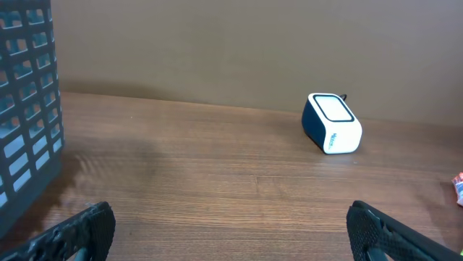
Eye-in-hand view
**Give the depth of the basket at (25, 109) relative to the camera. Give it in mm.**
approximately 245 millimetres

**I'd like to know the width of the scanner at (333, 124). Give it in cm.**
approximately 11.7 centimetres

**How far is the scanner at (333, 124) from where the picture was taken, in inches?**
approximately 18.1 inches

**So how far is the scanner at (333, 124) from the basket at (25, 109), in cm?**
approximately 46.7 centimetres

